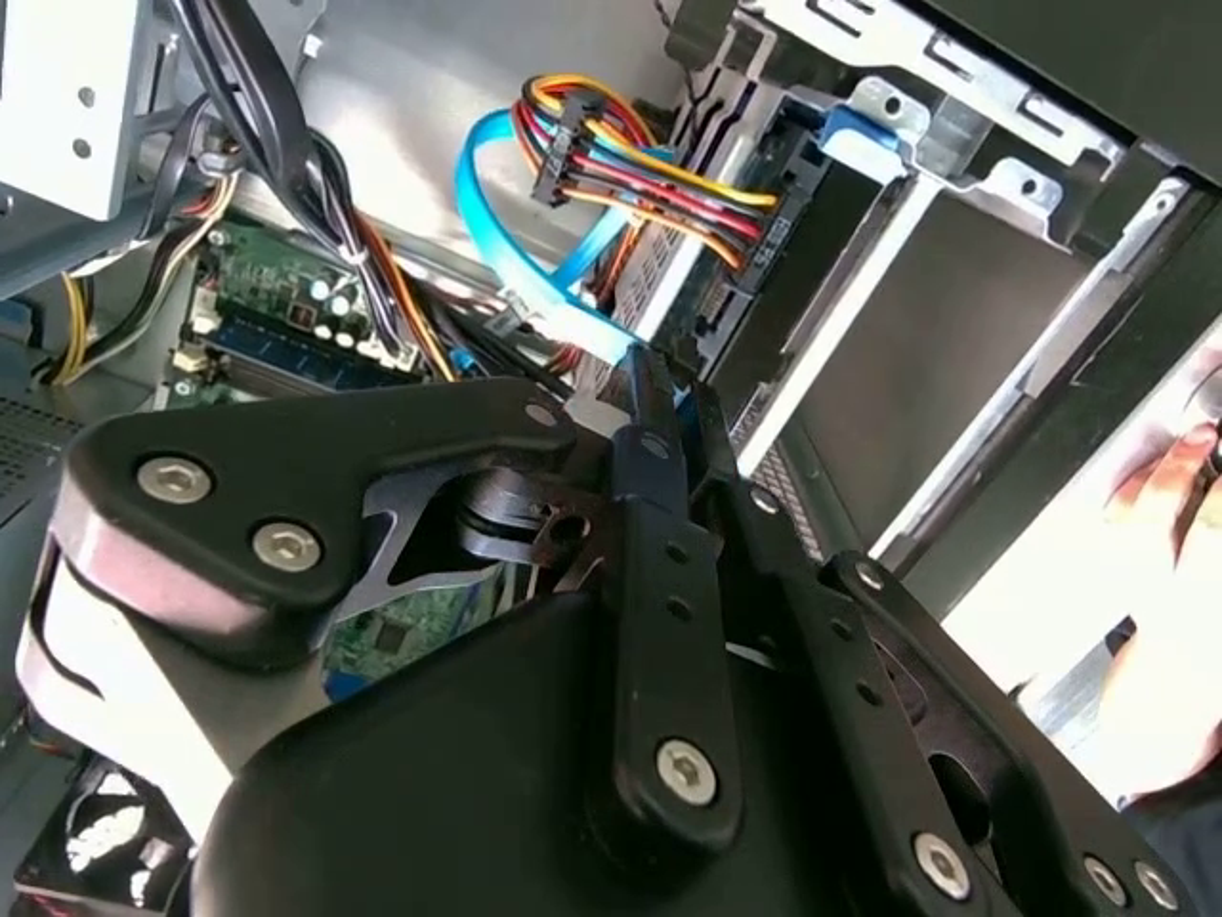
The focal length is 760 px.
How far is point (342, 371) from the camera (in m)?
0.311
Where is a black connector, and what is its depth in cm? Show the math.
Location: (583, 106)
Endpoints: (548, 205), (588, 92)
Span in the image = √((588 − 548)² + (205 − 92)²) = 120 px
Physical span ≈ 2.4 cm
Distance = focal length × physical span ÷ span in the image = 760 × 2.4 ÷ 120 = 15.2 cm
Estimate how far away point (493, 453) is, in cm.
10.6
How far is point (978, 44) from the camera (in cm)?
13.4
